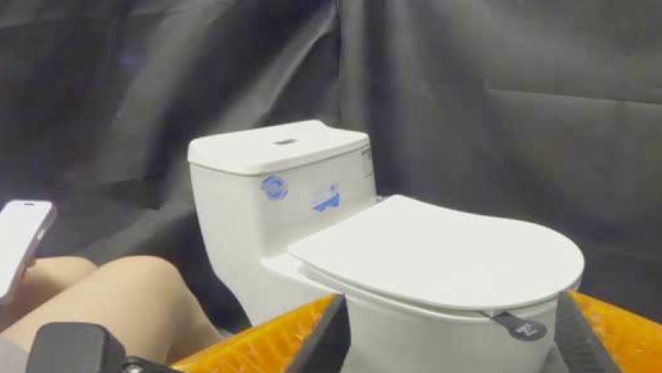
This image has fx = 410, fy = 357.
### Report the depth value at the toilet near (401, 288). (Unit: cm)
57

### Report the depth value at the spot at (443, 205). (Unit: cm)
100

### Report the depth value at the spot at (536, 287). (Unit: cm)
51

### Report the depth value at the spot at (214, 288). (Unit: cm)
105

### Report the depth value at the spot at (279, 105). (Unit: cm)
103

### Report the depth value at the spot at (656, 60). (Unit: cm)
56

